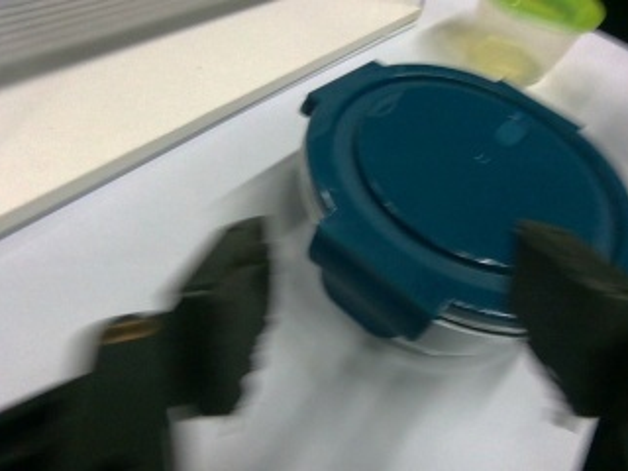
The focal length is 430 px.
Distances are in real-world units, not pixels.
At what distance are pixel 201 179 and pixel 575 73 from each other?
360 mm

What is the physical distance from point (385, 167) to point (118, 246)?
130 mm

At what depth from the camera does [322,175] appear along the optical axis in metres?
0.155

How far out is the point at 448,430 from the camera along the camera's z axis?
0.563 feet

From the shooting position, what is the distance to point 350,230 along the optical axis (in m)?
0.143

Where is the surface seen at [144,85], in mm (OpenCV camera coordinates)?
(-99, -88, 259)

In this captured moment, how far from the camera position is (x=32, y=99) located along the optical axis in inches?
9.38

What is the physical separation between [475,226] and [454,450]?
0.302 feet

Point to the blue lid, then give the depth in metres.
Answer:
(479,177), 0.167 metres

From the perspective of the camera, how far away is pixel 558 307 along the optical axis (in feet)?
0.249

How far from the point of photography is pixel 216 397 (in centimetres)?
7.4

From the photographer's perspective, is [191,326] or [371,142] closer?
[191,326]

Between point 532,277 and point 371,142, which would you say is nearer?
point 532,277

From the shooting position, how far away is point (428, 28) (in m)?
0.388

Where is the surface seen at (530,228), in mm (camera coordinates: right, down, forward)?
(49, -2, 91)

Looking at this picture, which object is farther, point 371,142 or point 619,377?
point 371,142

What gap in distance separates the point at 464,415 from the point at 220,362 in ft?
0.467

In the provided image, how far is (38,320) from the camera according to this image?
0.594ft
